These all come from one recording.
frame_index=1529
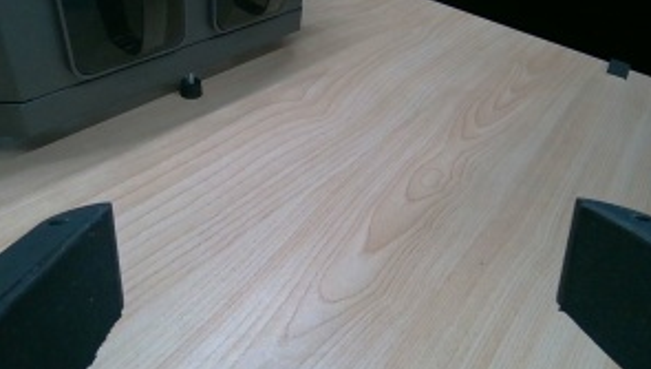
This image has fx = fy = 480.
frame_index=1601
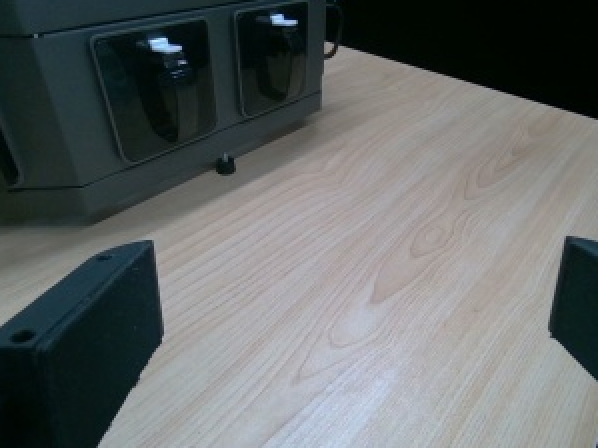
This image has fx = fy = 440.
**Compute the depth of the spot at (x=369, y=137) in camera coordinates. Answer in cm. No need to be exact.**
44 cm

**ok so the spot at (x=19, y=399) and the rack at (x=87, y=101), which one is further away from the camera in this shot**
the rack at (x=87, y=101)

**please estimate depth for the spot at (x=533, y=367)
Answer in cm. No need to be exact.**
22 cm

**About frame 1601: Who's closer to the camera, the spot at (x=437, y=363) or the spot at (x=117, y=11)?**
the spot at (x=437, y=363)

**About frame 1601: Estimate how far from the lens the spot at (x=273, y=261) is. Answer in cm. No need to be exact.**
28 cm

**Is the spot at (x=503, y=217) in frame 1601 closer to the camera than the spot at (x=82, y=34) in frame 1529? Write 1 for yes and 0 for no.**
0

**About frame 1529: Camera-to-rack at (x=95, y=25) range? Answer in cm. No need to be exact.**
25 cm

